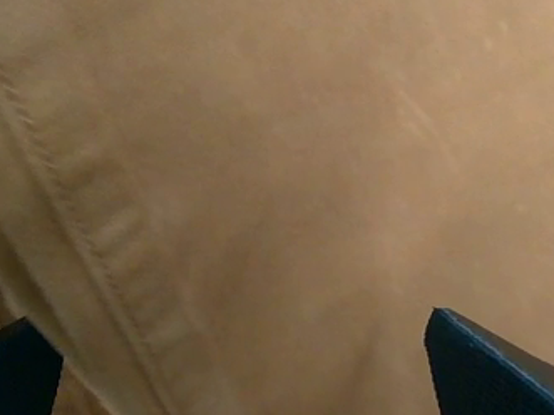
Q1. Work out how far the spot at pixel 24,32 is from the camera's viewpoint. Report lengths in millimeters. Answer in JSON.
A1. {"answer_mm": 105}

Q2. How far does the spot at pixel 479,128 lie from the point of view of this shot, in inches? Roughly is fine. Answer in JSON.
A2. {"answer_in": 7}

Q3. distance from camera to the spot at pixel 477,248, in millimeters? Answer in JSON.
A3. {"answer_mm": 179}

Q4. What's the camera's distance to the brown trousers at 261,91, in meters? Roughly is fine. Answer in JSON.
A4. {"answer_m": 0.14}

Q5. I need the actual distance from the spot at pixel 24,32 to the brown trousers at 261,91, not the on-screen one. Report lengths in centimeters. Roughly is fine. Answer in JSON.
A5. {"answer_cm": 5}

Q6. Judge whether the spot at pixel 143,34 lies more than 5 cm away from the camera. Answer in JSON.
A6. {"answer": true}

